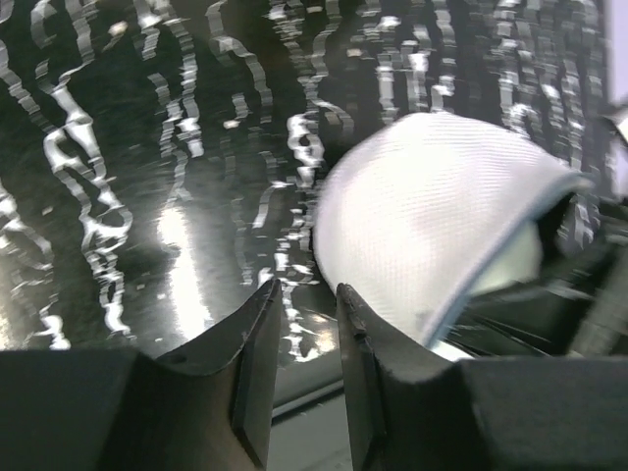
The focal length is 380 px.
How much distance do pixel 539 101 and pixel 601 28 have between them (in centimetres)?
20.6

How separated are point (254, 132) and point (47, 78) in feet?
0.43

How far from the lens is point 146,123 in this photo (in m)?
0.25

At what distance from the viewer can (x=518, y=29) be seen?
0.46m

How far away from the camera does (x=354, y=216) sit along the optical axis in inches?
11.00

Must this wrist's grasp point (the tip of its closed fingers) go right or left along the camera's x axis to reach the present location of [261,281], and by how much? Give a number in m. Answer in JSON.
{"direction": "left", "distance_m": 0.040}

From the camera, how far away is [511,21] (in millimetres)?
451

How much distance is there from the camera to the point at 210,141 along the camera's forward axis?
27.4 centimetres

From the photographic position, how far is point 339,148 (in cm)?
33.1

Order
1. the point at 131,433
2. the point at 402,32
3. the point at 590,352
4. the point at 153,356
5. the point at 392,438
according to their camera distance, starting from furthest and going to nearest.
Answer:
the point at 402,32 → the point at 153,356 → the point at 590,352 → the point at 392,438 → the point at 131,433

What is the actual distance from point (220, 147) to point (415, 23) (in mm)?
240

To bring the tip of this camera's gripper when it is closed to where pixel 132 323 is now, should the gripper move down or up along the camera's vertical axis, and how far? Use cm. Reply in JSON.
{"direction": "down", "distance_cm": 3.6}

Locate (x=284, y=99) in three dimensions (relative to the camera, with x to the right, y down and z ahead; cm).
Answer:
(-2.5, -11.0, 30.2)

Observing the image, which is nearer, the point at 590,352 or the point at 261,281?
the point at 590,352

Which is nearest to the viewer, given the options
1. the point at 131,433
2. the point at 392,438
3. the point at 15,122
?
the point at 131,433

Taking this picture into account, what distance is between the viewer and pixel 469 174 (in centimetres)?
24.9

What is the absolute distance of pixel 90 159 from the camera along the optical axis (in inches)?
9.27

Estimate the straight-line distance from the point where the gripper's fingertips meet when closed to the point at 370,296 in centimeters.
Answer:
12.6

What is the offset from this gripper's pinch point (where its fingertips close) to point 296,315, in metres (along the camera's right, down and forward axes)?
(-0.013, 0.044, 0.167)

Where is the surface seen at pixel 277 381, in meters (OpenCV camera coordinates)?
(-0.031, 0.116, 0.312)

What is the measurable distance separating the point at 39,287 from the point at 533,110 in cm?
54.5

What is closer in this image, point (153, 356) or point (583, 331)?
point (583, 331)

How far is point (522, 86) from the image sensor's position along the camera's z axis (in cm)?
46.7

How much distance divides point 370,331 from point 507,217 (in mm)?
174

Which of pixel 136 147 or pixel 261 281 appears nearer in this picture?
pixel 136 147

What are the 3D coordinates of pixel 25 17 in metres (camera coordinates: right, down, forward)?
(-0.165, -0.126, 0.216)

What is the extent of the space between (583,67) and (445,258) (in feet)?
1.64
